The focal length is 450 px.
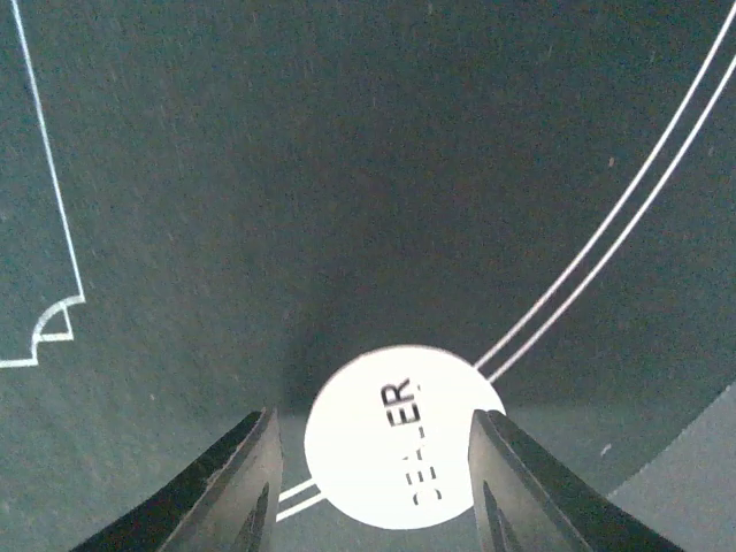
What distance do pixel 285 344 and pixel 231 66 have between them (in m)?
0.058

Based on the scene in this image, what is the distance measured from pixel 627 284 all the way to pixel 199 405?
0.101m

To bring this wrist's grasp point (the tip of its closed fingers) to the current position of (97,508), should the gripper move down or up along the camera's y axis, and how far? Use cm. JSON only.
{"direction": "down", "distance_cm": 2.4}

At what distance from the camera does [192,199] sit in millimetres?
92

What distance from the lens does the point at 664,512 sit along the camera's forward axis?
11.7cm

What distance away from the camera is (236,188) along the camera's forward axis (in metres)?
0.092

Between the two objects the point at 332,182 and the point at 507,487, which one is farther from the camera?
the point at 332,182

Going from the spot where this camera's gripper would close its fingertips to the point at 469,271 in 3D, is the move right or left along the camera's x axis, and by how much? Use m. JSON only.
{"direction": "right", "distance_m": 0.020}

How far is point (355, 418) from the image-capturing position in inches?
4.06

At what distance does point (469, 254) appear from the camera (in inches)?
3.83

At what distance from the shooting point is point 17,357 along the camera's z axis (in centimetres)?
10.0

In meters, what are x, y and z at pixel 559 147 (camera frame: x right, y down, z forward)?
(0.040, -0.027, 0.092)

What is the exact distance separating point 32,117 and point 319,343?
7.3cm

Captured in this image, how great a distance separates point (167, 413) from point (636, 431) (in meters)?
0.114

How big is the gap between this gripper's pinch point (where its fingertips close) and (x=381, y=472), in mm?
17

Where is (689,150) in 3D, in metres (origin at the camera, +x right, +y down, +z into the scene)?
(0.068, -0.027, 0.093)

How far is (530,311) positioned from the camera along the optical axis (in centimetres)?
10.1

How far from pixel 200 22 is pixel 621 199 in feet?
0.302

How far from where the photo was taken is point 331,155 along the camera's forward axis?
91 mm

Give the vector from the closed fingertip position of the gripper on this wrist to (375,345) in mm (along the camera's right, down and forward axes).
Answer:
(0, -18, 6)

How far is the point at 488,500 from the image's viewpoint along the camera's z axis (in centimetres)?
8.3

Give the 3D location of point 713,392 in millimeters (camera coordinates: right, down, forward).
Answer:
(85, 28, 108)

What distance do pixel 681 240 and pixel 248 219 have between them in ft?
0.309

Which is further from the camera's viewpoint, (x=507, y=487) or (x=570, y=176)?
(x=570, y=176)

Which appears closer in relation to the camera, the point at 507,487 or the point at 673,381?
the point at 507,487
